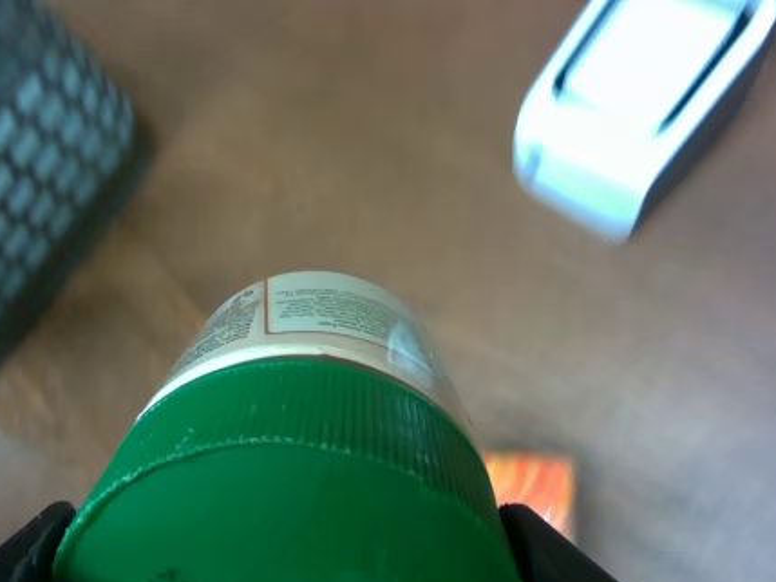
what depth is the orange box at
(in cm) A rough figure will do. 31 cm.
